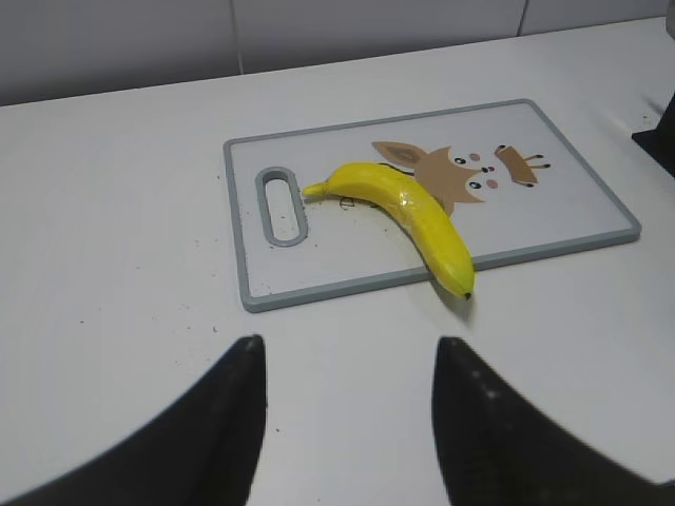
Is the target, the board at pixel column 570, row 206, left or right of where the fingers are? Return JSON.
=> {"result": "right"}
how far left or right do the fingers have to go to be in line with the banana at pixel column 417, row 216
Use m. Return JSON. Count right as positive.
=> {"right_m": 0.064}
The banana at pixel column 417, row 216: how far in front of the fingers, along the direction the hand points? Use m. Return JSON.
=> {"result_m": 0.327}
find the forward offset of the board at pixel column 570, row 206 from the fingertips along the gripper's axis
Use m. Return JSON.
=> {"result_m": 0.383}
